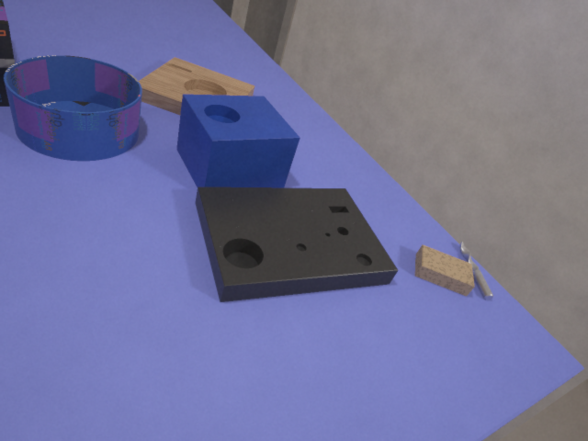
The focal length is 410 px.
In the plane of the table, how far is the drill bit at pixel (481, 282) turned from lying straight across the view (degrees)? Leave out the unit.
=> 87
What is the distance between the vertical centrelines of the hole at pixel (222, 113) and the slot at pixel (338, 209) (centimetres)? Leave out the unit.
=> 13.4
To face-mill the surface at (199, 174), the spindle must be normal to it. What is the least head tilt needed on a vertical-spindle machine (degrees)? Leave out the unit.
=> 90
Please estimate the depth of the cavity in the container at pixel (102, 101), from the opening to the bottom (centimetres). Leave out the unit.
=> 4.7
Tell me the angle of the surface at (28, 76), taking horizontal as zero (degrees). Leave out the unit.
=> 88
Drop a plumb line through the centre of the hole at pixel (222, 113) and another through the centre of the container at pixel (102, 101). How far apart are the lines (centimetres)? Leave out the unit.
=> 13.5
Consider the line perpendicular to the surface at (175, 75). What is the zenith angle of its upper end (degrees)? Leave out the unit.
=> 0
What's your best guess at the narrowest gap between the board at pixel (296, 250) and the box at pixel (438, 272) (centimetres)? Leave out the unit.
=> 3.2
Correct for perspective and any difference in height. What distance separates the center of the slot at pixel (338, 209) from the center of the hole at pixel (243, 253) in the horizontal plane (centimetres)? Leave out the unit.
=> 11.8
